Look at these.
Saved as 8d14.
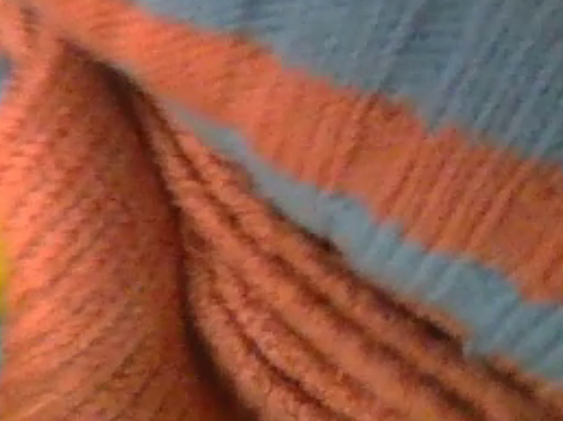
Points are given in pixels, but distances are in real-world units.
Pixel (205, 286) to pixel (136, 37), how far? ~28 millimetres
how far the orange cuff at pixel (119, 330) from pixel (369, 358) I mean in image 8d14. Straight line: 25 millimetres.
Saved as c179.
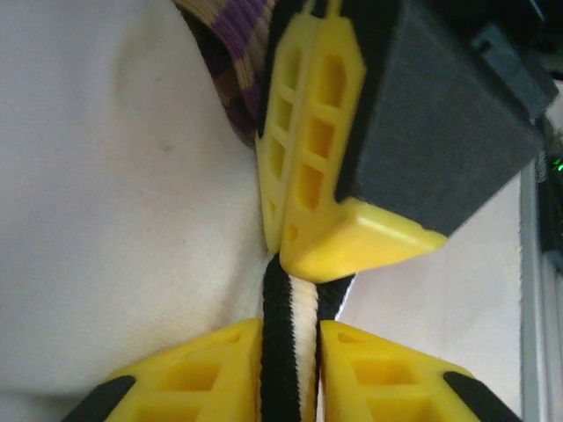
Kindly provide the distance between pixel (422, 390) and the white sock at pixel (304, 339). Looks like 31 millimetres.
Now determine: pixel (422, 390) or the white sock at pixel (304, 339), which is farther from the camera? Farther: the white sock at pixel (304, 339)
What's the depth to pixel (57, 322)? Its depth is about 76 millimetres.
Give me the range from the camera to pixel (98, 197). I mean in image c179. It's about 88 millimetres away.
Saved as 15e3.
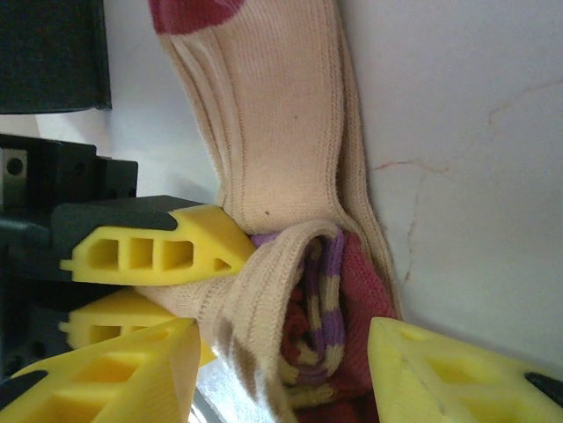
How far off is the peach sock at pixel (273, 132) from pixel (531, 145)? Approximately 73 millimetres.
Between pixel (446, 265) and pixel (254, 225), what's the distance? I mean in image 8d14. They're about 20 millimetres apart.
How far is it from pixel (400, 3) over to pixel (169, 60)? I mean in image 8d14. approx 23 millimetres
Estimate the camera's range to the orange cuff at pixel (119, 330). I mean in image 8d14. Somewhere near 86 millimetres.
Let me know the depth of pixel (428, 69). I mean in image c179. I'd say 57 millimetres.
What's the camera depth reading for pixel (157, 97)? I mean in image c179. Estimated at 105 millimetres.
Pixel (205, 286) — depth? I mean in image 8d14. Roughly 94 millimetres from the viewpoint.
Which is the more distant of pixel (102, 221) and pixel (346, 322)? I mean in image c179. Farther: pixel (346, 322)
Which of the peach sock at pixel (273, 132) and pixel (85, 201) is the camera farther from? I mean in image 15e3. Pixel (85, 201), I'd say.
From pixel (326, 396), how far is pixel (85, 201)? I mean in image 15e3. Roughly 122 millimetres.
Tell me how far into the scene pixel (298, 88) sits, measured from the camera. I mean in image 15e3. About 108 millimetres.
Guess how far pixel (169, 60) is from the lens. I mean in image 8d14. I'd estimate 81 millimetres.
